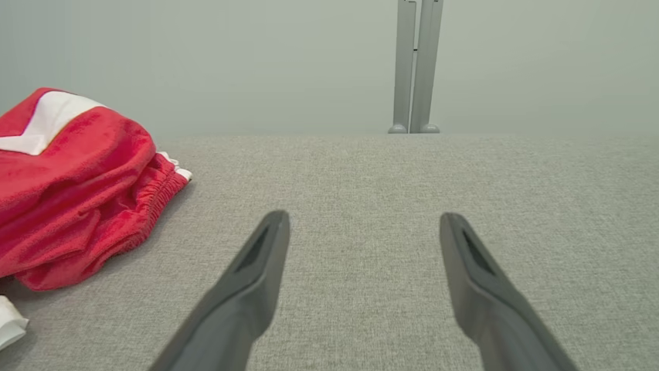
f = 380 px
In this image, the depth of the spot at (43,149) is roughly 28.5cm.
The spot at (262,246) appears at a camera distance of 9.1cm.
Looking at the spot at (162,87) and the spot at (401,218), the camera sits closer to the spot at (401,218).
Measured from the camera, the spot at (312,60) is 71.0cm away.
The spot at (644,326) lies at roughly 19.7cm from the camera.
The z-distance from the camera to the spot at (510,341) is 6.5cm.
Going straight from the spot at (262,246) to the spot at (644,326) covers 23.2cm.
